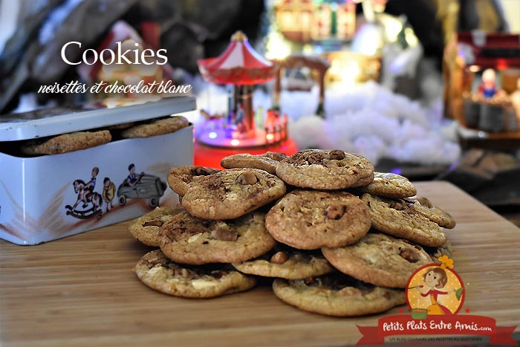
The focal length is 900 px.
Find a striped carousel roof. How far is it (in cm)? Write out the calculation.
Location: (238, 65)
Edges: (198, 65), (275, 64)
Size in pixels = sqrt((275 - 198)**2 + (65 - 64)**2) = 77 px
True size ~ 7.8 cm
Distance = focal length * true size / size in pixels = 900 * 7.8 / 77 = 91.2 cm
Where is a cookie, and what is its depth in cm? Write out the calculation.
Location: (336, 295)
Edges: (273, 289), (405, 301)
Size in pixels = sqrt((405 - 273)**2 + (301 - 289)**2) = 133 px
True size ~ 8.9 cm
Distance = focal length * true size / size in pixels = 900 * 8.9 / 133 = 60.2 cm
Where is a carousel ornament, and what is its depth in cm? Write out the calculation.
Location: (241, 101)
Edges: (235, 34), (247, 146)
Size in pixels = sqrt((247 - 235)**2 + (146 - 34)**2) = 113 px
True size ~ 11.4 cm
Distance = focal length * true size / size in pixels = 900 * 11.4 / 113 = 90.8 cm
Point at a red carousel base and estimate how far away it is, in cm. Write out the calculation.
Location: (220, 153)
Edges: (194, 156), (296, 146)
Size in pixels = sqrt((296 - 194)**2 + (156 - 146)**2) = 102 px
True size ~ 10.2 cm
Distance = focal length * true size / size in pixels = 900 * 10.2 / 102 = 90.0 cm
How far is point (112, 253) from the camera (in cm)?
68.2
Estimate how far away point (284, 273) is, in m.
0.61
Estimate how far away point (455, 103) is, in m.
1.37
